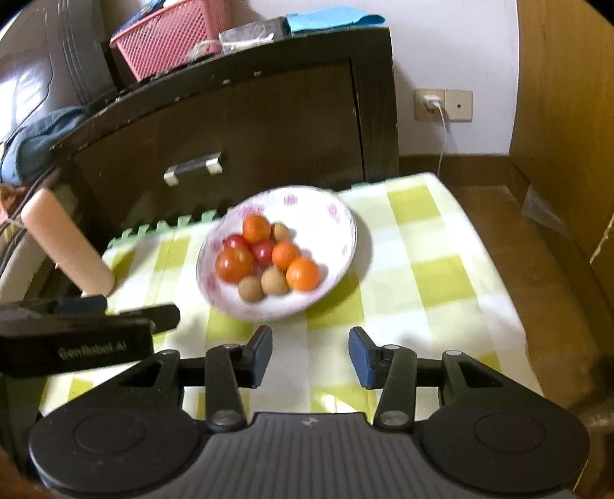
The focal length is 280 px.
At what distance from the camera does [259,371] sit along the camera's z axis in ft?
0.333

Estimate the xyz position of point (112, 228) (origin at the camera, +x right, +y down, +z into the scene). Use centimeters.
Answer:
(-38.2, -7.5, 46.1)

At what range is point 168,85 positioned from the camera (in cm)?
27.1

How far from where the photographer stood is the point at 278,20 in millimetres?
338

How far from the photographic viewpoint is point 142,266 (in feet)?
1.274

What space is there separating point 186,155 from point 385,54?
0.290 m

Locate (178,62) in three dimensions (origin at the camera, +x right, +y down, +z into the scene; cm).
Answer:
(-26.8, -42.0, 43.5)

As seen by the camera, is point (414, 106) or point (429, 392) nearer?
point (429, 392)

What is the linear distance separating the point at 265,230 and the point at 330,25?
0.336 meters

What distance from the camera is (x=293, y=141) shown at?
341 mm

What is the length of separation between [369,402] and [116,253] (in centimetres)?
46.6

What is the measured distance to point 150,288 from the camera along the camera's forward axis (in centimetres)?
35.8

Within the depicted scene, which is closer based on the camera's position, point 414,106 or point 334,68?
point 334,68

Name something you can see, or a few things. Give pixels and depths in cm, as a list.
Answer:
- pink basket (168, 42): 39.2 cm

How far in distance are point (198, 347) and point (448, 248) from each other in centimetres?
29.1

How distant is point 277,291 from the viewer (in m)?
0.284

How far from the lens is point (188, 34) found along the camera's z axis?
0.386 meters

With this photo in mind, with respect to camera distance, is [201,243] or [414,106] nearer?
[201,243]
